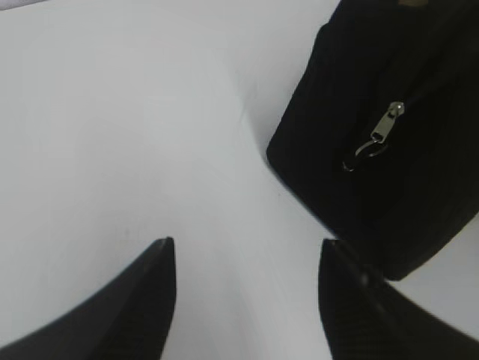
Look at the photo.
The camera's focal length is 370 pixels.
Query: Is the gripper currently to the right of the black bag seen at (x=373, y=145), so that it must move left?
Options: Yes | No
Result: No
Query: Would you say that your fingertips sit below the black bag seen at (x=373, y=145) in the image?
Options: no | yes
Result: yes
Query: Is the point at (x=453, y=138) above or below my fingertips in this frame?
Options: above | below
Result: above
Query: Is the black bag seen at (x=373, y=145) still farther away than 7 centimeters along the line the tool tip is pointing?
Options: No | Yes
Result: Yes
